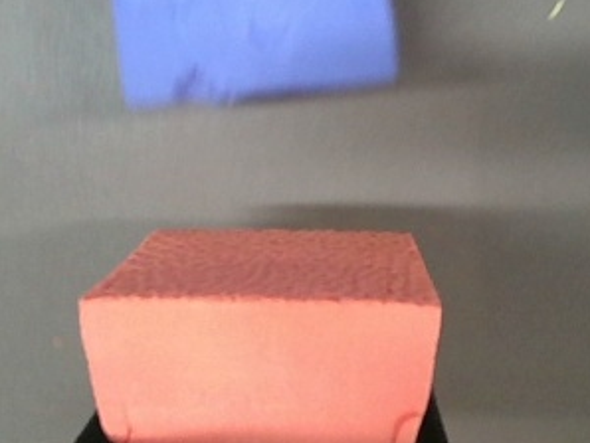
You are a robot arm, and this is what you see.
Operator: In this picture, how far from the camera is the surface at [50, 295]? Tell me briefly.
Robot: Close to 0.245 meters.
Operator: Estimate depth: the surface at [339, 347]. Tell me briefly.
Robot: 0.121 meters.
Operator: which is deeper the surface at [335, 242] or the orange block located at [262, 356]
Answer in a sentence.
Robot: I'd go with the surface at [335, 242].
